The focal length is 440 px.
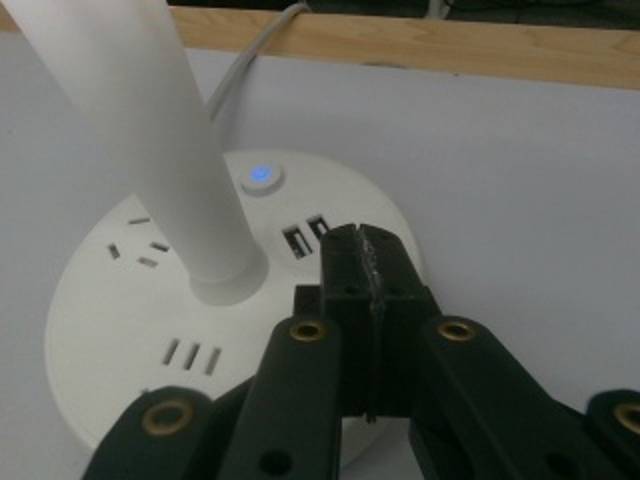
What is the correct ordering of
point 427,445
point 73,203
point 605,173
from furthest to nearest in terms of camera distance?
1. point 73,203
2. point 605,173
3. point 427,445

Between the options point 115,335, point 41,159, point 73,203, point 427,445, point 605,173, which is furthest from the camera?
point 41,159

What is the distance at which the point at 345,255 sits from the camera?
9.6 cm

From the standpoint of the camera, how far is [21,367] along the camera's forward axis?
15.3 centimetres

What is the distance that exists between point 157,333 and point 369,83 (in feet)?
0.586

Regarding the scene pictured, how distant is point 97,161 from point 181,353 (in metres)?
0.148

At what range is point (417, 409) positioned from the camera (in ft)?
0.254

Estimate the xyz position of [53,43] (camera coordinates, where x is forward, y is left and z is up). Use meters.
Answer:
(0.065, 0.041, 0.030)

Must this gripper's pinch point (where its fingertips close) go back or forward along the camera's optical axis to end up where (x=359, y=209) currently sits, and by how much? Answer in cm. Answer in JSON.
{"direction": "forward", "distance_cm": 3.1}

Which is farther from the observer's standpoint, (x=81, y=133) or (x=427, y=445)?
(x=81, y=133)

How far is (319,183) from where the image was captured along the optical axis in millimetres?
153

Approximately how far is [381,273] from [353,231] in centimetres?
3.0

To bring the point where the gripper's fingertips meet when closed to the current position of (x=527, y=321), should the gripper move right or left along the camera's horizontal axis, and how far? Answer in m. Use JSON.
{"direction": "right", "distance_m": 0.062}

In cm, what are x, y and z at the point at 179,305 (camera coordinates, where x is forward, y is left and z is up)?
(12.7, 4.1, -1.9)

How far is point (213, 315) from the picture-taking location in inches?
4.87

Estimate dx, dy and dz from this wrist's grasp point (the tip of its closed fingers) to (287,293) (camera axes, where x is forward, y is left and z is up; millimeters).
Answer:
(13, 17, -9)

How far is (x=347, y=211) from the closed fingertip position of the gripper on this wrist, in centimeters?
3.5

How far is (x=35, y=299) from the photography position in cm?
17.2

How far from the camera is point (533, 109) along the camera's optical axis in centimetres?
21.2

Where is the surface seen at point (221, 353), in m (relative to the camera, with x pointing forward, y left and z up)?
(0.117, 0.027, -0.030)

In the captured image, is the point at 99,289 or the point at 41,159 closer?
the point at 99,289

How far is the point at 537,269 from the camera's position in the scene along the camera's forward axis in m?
0.158

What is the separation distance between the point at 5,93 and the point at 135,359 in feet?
0.841

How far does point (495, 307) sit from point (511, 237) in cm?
3.2

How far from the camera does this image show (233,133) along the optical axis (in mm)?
225

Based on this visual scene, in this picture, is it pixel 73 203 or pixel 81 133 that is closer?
pixel 73 203

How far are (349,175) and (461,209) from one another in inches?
2.12
